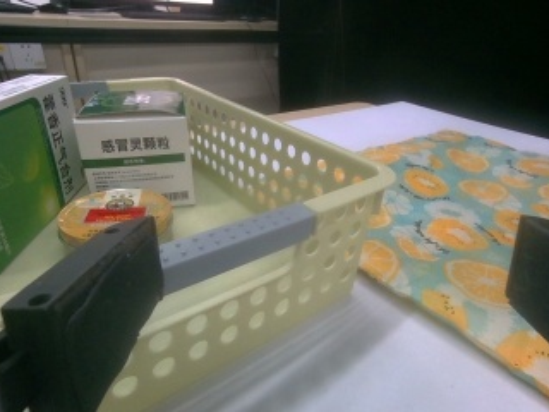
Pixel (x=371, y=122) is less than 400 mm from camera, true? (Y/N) N
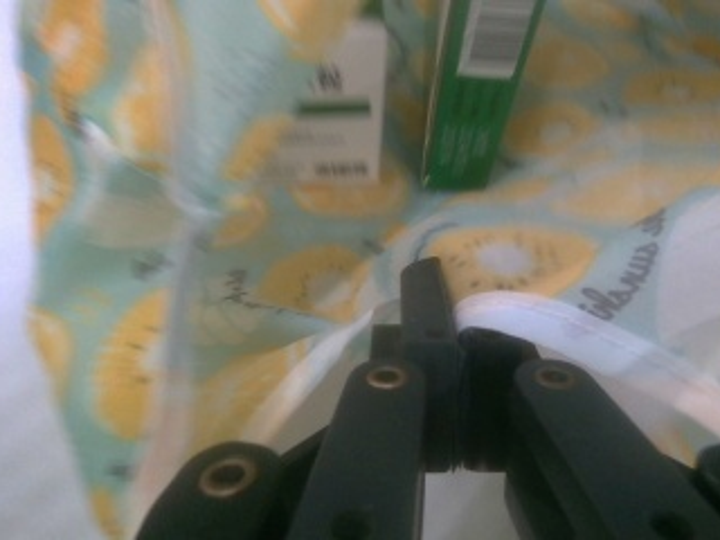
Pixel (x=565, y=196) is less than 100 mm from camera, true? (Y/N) N
